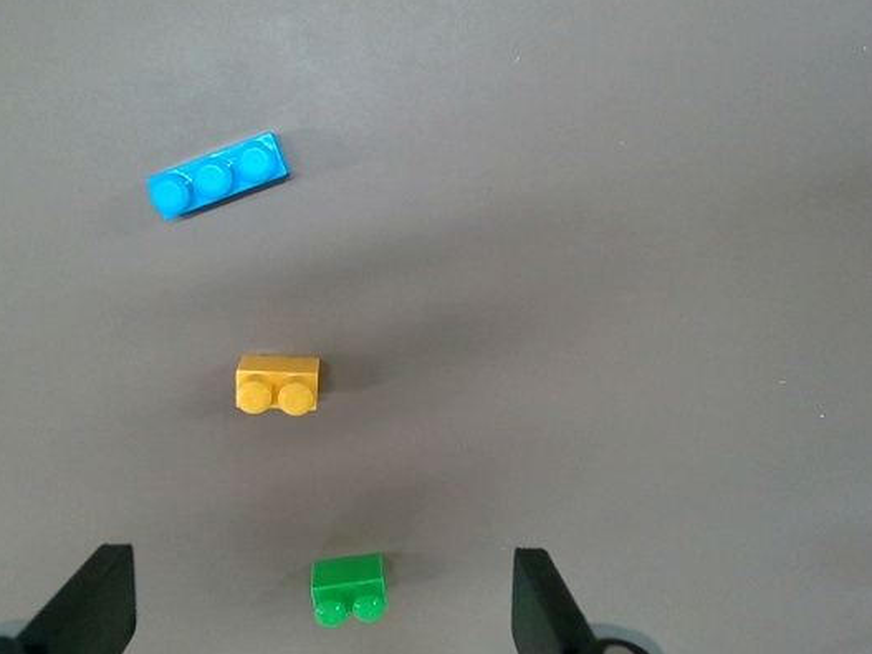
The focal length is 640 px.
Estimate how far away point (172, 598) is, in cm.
58.2
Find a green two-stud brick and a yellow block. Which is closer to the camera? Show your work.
Green two-stud brick: at (349, 590), depth: about 53.9 cm
Yellow block: at (278, 384), depth: about 48.6 cm
Compare the depths: 48.6 < 53.9
Closer to the camera: yellow block
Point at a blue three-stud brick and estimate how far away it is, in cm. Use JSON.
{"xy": [215, 176], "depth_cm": 43.7}
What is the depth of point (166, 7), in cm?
45.1
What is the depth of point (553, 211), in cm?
50.6
